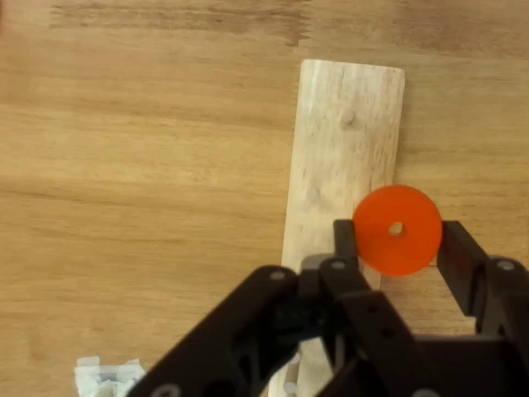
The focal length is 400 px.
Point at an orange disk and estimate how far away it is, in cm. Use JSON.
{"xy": [395, 215], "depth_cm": 16.3}
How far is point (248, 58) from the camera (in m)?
0.21
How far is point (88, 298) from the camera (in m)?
0.23
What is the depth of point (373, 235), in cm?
16.4
